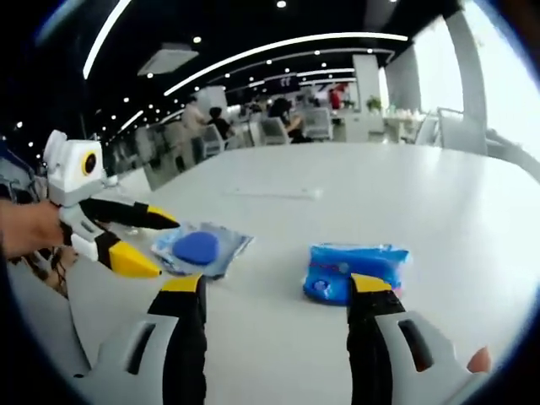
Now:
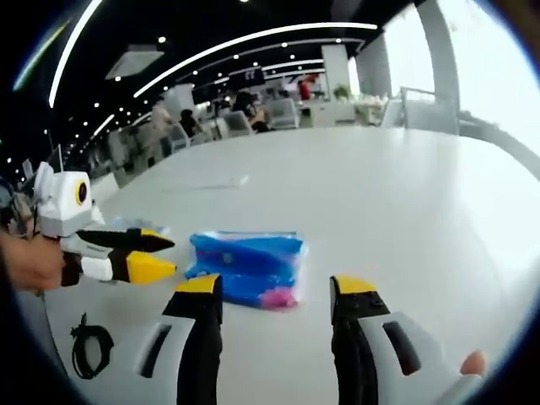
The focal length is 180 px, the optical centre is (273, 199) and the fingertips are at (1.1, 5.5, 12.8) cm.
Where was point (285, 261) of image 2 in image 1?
[394, 268]
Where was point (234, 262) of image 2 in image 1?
[349, 271]
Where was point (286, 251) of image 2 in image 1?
[395, 259]
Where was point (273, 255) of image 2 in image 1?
[387, 263]
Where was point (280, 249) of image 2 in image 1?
[391, 259]
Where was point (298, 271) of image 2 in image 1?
[400, 278]
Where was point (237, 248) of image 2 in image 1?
[351, 258]
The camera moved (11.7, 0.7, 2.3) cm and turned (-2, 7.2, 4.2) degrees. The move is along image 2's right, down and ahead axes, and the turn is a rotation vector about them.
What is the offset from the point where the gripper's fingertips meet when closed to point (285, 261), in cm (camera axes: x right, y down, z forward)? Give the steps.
Same point in image 1: (394, 268)
Lens distortion: too large to triangulate
Estimated depth ≈ 16.8 cm
Right of the camera ≈ 1.2 cm
Down from the camera ≈ 6.1 cm
From the fingertips = (right, down, depth) − fingertips = (1.2, 6.1, 16.8) − (1.1, 5.5, 12.8) = (0.1, 0.6, 4.0) cm
If I closed now, would that point be between the fingertips? no
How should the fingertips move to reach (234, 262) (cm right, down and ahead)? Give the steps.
Same point in image 1: (349, 271)
Lens distortion: too large to triangulate
Estimated depth ≈ 18.4 cm
Right of the camera ≈ -4.2 cm
Down from the camera ≈ 7.0 cm
From the fingertips = (right, down, depth) − fingertips = (-4.2, 7.0, 18.4) − (1.1, 5.5, 12.8) = (-5.3, 1.5, 5.6) cm
If I closed now, would that point be between the fingertips? no
